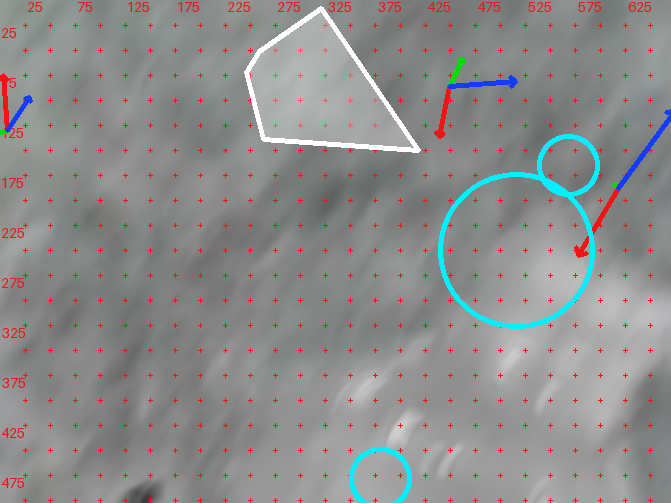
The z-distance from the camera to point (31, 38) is 12.1 cm.
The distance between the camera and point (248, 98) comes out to 12.3 cm.
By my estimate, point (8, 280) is 12.6 cm from the camera.
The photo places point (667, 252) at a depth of 12.7 cm.
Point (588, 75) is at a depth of 12.3 cm.
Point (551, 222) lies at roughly 12.6 cm from the camera.
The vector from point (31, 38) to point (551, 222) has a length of 6.3 cm.
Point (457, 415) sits 12.1 cm from the camera.
